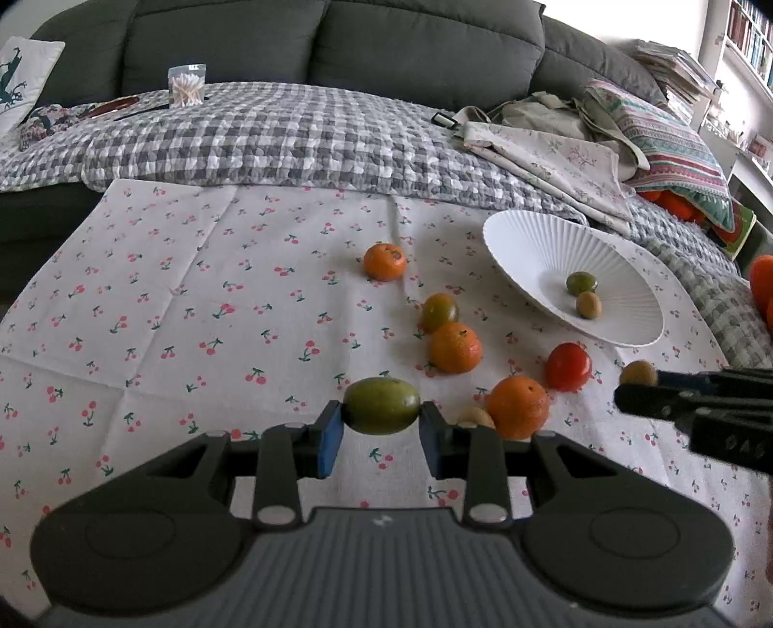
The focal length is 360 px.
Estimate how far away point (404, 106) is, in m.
0.723
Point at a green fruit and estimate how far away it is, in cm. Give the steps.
Pixel: (379, 406)
Opposite edges: (381, 377), (381, 434)
Size in the image = 434 - 377 = 57 px
True size ≈ 2.3 cm
Distance = focal length · true size / size in the image = 360 · 2.3 / 57 = 14.5 cm
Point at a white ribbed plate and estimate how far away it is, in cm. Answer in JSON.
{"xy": [537, 249], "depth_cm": 37.8}
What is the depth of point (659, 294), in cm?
37.5
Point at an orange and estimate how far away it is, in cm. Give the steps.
Pixel: (454, 345)
Opposite edges: (429, 348), (482, 348)
Size in the image = 482 - 429 = 53 px
True size ≈ 3.8 cm
Distance = focal length · true size / size in the image = 360 · 3.8 / 53 = 25.8 cm
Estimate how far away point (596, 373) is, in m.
0.275
